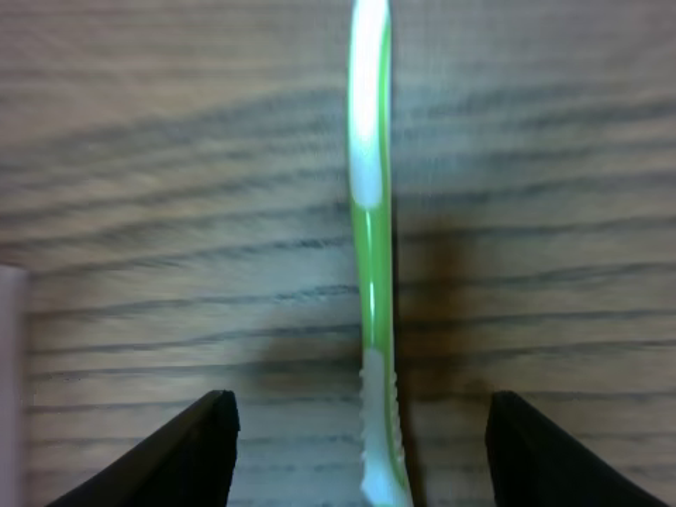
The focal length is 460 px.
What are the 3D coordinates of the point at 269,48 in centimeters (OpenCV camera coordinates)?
(-1.6, -4.9, 11.0)

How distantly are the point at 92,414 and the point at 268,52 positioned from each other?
10.3 cm

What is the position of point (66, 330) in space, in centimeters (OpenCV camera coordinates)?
(-7.0, 2.0, 12.1)

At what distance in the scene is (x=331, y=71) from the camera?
0.11m

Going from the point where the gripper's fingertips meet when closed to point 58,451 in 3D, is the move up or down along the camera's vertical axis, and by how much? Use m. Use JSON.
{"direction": "down", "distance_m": 0.018}

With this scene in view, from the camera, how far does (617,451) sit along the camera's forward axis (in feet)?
0.35

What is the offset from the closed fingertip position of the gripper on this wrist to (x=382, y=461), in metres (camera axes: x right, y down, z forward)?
(0.008, 0.017, 0.017)

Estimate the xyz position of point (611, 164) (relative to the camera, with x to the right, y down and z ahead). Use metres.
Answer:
(0.064, -0.021, 0.103)

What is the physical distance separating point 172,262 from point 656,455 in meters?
0.13

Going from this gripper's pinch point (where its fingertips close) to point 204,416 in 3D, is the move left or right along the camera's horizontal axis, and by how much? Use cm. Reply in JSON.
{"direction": "left", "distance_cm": 2.6}

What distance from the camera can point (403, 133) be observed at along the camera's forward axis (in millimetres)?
108

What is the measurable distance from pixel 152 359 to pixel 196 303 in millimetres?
19

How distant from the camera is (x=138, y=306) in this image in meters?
0.12

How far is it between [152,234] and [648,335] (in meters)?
0.12

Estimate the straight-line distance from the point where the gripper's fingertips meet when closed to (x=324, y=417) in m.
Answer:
0.02

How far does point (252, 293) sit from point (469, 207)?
5.7cm

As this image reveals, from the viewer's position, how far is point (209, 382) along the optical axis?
0.12 m

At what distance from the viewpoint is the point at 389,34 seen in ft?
0.35

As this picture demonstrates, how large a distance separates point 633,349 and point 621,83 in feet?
0.20

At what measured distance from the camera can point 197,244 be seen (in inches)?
4.54

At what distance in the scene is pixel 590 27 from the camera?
0.10m

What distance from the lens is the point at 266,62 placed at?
0.11 meters
